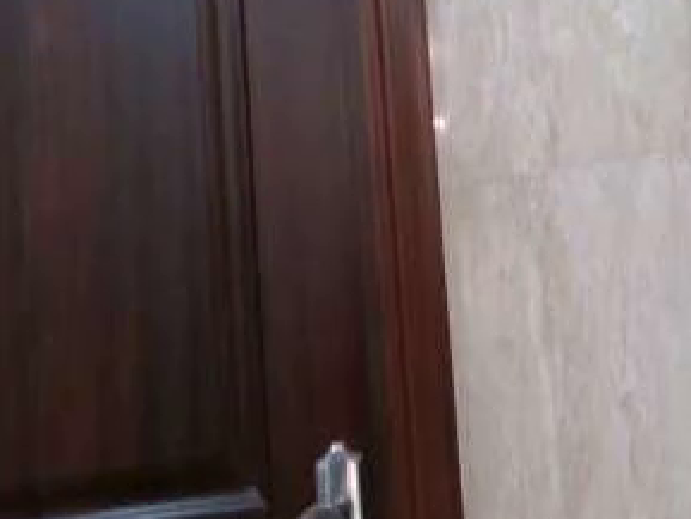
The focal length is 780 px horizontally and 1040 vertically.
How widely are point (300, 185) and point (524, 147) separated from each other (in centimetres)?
21.8

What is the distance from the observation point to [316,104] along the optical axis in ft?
2.439

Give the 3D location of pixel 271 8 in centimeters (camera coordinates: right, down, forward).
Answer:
(-6.5, -17.5, 75.6)

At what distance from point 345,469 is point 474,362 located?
0.516 ft

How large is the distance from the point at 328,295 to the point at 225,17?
0.216 meters

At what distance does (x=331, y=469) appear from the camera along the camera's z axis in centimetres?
70.9

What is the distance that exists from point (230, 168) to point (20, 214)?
194mm

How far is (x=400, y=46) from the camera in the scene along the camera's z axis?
633 millimetres

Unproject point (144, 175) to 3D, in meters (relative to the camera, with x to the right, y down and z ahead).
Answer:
(-0.179, -0.058, 0.765)

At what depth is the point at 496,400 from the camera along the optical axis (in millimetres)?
613

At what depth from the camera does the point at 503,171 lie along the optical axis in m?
0.627

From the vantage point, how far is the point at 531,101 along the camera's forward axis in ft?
2.060

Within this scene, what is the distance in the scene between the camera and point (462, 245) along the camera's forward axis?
0.628 metres

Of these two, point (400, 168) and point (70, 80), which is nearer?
point (400, 168)

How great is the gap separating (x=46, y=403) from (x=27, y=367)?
0.030 metres

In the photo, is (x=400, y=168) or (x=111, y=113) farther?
(x=111, y=113)

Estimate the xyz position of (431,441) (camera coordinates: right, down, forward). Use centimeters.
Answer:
(6.8, 10.5, 60.3)

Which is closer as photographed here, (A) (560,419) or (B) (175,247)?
(A) (560,419)

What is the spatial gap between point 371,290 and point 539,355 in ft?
0.457

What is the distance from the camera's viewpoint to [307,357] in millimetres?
729

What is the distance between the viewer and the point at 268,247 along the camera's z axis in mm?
742
